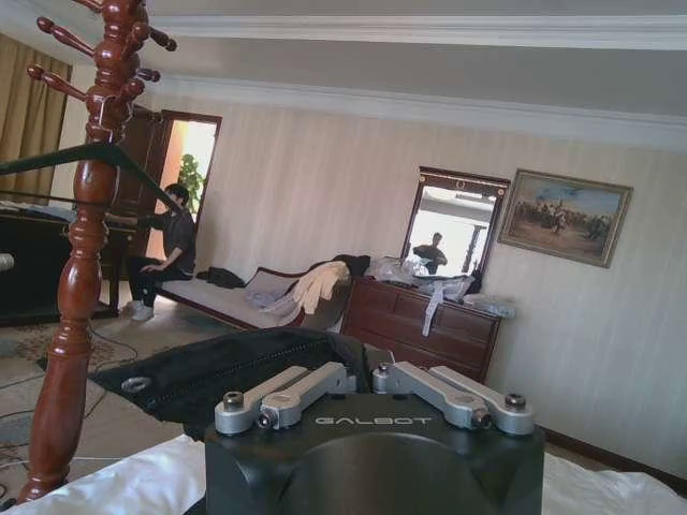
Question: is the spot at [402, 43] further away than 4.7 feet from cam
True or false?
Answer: True.

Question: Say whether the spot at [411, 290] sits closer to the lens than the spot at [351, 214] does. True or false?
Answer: True.

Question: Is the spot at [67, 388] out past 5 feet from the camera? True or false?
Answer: False.

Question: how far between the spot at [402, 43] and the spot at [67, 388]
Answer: Approximately 9.1 feet.

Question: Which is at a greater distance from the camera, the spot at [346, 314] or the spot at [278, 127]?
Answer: The spot at [278, 127].

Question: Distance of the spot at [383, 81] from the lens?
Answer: Approximately 11.7 feet.

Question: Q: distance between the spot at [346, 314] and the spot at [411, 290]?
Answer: Approximately 1.9 feet.

